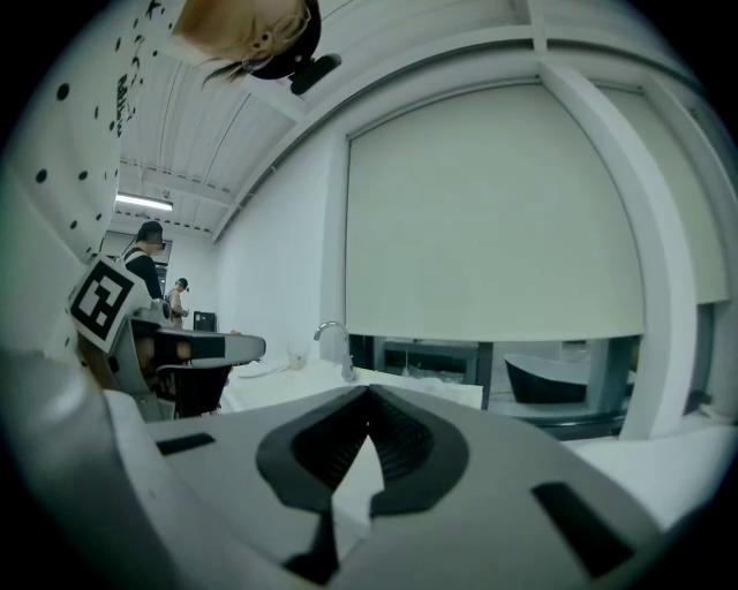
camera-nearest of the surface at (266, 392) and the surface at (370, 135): The surface at (266, 392)
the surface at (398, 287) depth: 34.1 inches
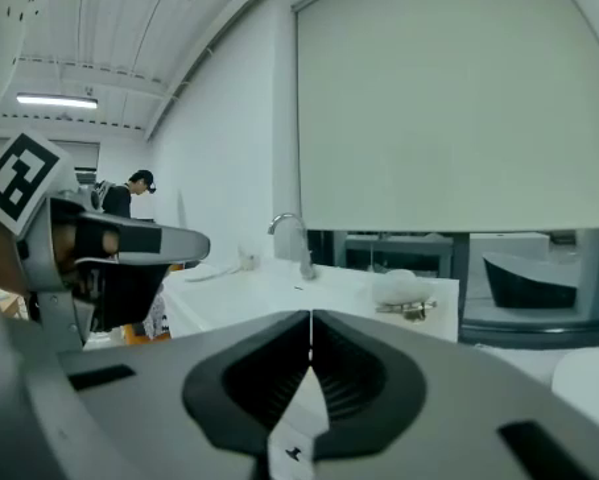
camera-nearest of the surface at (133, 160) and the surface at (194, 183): The surface at (194, 183)
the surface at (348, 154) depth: 32.5 inches
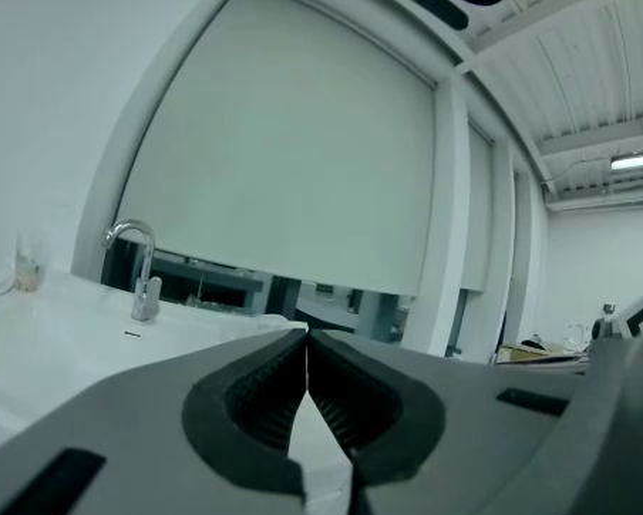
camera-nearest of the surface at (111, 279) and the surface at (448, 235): The surface at (111, 279)
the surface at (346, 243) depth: 39.3 inches
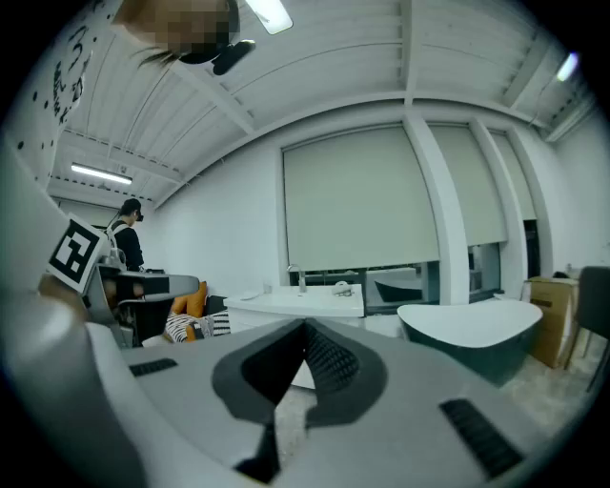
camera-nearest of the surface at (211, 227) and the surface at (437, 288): The surface at (437, 288)
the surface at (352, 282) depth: 73.2 inches
